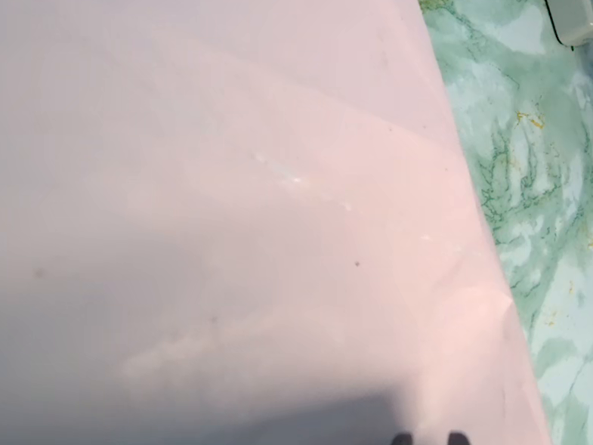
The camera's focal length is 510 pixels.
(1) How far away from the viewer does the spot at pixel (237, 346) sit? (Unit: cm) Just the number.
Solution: 8.4
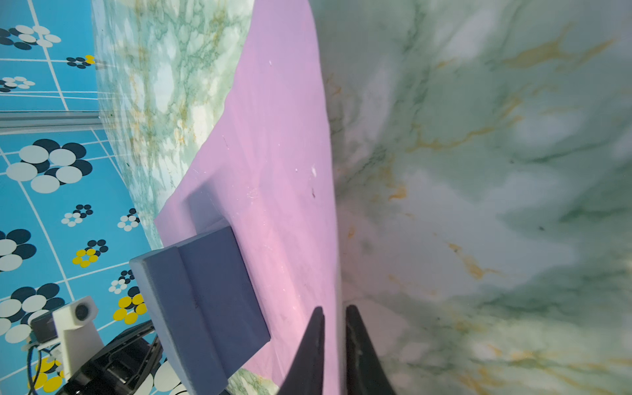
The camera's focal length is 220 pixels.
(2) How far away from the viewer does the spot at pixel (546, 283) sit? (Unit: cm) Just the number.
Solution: 7.6
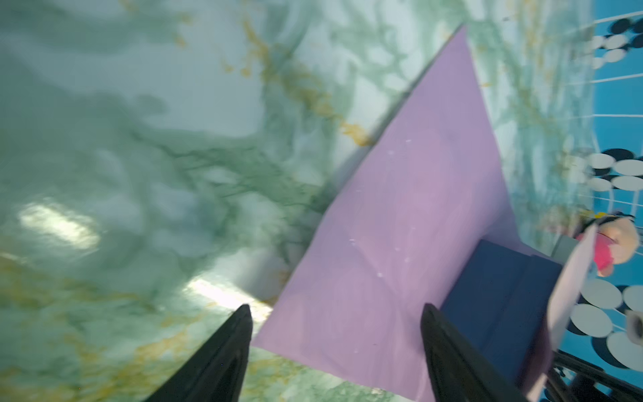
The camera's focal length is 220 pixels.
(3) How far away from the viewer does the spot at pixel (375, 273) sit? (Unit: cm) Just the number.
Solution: 18.1
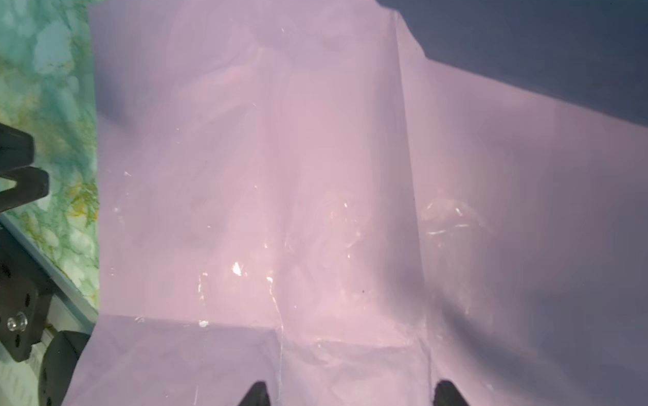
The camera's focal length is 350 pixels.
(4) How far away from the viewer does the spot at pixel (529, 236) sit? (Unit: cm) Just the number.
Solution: 12.1
